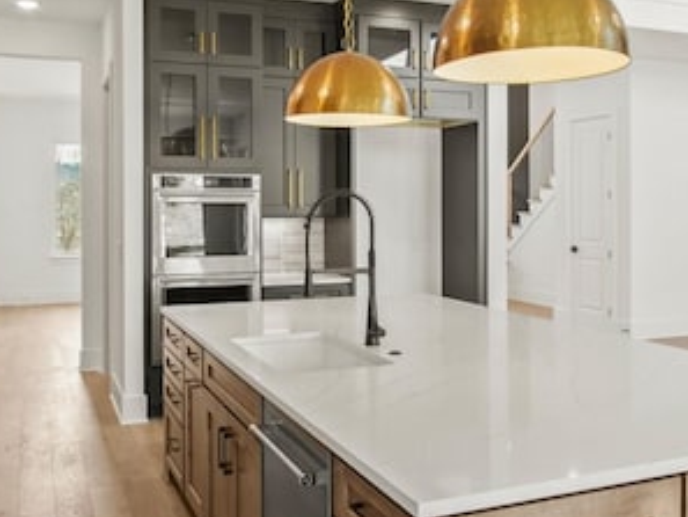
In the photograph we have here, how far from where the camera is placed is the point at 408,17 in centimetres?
579

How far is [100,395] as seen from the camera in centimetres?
590

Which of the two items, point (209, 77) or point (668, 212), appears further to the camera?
point (668, 212)

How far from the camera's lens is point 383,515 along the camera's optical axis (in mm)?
1485

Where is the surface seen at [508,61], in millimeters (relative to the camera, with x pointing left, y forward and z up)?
(-465, 2263, 556)

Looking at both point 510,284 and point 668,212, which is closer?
point 668,212

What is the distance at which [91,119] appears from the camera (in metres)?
6.55

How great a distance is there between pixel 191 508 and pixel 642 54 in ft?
20.4

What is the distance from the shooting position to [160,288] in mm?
5211

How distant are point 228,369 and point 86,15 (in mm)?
4549

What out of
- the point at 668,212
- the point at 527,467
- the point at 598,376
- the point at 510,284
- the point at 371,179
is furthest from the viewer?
the point at 510,284

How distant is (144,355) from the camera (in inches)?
206

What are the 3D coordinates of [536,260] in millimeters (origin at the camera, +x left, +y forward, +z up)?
(-2517, 10557, -24)

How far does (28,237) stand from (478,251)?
7508 mm

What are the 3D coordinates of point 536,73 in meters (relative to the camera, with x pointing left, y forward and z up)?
(-0.55, 2.31, 0.53)

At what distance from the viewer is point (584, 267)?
8679 mm

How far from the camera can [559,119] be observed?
905 cm

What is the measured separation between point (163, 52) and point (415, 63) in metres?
1.78

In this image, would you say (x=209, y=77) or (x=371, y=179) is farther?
(x=371, y=179)

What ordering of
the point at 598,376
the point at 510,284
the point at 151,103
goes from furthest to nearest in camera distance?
the point at 510,284
the point at 151,103
the point at 598,376

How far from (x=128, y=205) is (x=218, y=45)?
1204mm

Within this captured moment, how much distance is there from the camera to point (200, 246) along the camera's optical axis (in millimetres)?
5318

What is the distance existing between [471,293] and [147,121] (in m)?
2.65
